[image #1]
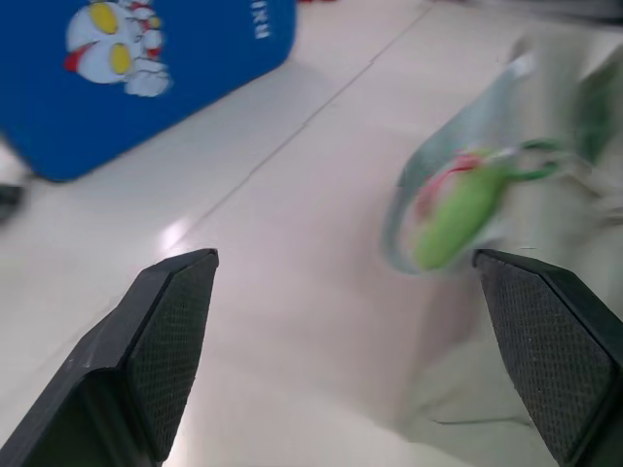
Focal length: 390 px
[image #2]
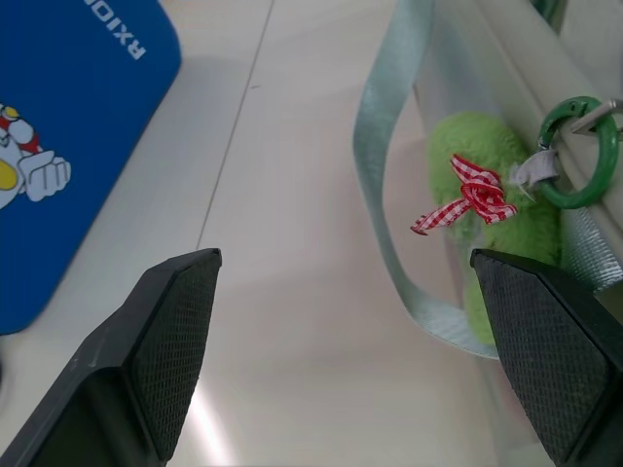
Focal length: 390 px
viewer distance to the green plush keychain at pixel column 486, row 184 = 0.103 m
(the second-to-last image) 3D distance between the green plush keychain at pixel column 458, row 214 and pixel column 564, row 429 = 0.099 m
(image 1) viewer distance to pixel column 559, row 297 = 0.071 m
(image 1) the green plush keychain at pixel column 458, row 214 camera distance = 0.155 m
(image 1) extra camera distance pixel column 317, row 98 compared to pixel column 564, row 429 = 0.396 m
